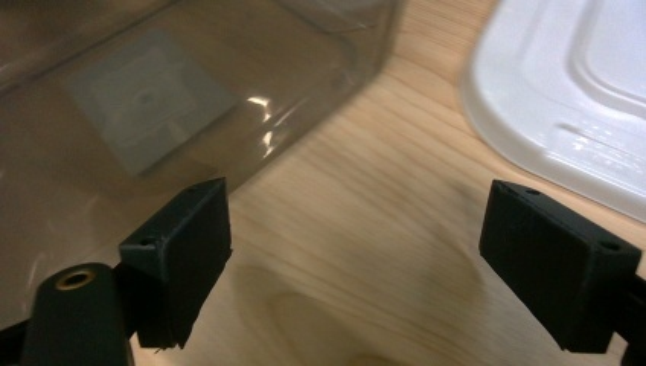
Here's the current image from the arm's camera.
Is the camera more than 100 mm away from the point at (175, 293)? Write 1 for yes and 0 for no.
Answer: 0
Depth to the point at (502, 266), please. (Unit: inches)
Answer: 3.3 in
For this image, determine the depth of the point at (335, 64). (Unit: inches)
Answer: 5.9 in
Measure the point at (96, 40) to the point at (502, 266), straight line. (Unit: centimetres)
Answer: 20.0 cm
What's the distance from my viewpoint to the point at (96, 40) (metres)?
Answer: 0.164 m
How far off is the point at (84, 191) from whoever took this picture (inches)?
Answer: 4.4 in
